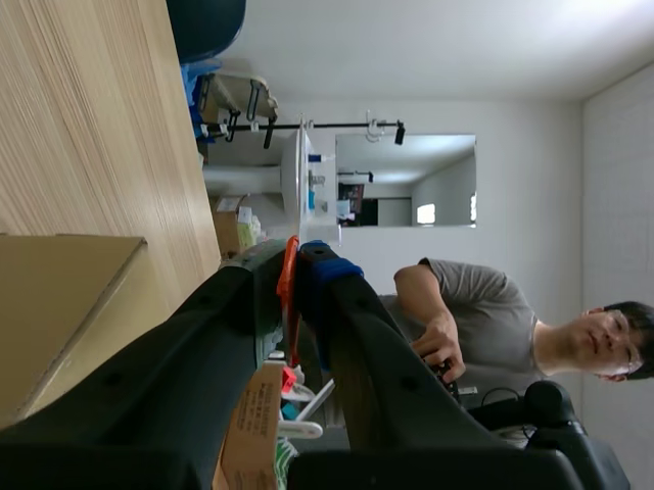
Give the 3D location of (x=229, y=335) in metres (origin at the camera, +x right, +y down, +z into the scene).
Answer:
(-0.023, 0.021, 0.089)

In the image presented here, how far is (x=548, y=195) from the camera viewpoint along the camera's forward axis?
240.1 cm

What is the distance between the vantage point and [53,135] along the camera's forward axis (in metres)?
0.252

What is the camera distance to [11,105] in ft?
0.721

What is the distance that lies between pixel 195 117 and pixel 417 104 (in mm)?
1314

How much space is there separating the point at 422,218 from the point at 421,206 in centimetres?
8.2

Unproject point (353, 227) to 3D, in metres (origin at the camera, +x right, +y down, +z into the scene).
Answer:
(0.124, -0.095, 2.491)

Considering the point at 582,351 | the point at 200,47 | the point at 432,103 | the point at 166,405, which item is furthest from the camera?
the point at 432,103

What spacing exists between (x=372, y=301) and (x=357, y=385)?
0.068 ft

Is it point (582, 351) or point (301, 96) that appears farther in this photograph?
point (301, 96)

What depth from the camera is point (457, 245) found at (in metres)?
2.458

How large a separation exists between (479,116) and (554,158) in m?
0.517

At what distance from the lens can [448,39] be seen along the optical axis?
1.706 meters

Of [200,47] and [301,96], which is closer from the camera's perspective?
[200,47]

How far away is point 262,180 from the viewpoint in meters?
2.245

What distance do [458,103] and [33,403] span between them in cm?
258.8

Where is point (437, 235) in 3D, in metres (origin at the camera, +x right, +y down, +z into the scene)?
(0.646, -0.044, 2.464)

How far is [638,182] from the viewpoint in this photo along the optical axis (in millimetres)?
1974

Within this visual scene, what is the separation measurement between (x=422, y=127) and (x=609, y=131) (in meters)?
1.011

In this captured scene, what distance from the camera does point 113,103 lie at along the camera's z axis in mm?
322

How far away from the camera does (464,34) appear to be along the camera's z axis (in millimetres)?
1668

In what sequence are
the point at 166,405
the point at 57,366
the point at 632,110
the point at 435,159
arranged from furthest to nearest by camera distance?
the point at 435,159 → the point at 632,110 → the point at 57,366 → the point at 166,405
